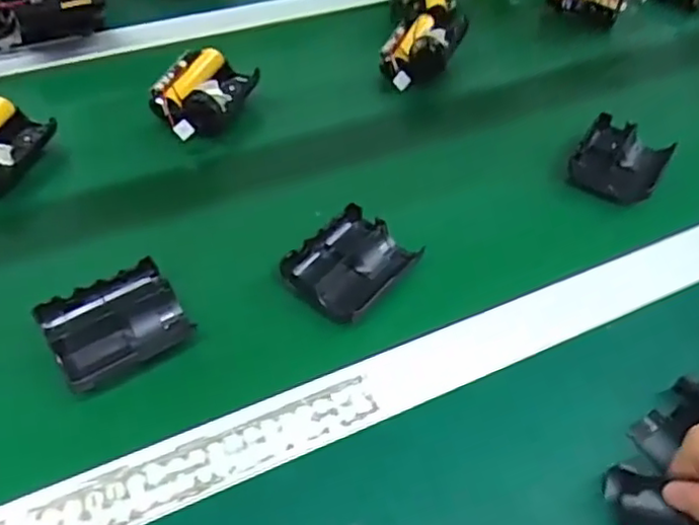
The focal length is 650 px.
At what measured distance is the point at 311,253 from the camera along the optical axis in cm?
45.1

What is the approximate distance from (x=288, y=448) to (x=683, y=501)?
0.21 m

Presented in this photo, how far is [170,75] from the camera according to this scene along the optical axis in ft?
1.80

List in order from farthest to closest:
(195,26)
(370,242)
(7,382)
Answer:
(195,26) → (7,382) → (370,242)

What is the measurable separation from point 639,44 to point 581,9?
0.490 feet

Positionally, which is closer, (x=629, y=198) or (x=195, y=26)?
(x=629, y=198)

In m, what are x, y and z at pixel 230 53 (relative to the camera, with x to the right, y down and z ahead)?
(-0.127, -0.224, 0.700)

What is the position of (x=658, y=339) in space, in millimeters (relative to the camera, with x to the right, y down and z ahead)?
(204, 50, 432)

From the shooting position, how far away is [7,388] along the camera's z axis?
19.75 inches

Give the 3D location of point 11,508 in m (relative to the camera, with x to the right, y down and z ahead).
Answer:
(-0.178, 0.129, 0.344)

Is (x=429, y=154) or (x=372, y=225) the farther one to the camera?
(x=429, y=154)

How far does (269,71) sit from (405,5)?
16.2 cm

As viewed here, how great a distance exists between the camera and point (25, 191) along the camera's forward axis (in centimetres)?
51.4

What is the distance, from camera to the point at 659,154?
530mm

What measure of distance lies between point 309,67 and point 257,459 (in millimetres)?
479

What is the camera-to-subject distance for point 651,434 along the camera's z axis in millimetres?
381

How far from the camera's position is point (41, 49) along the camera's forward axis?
0.62m

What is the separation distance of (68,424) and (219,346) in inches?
5.38

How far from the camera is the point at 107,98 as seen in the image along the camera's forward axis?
0.70m

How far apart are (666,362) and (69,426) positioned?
1.465ft

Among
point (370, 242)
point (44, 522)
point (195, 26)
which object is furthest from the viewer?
point (195, 26)

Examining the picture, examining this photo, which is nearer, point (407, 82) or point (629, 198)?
point (629, 198)

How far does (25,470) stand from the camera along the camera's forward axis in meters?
0.50
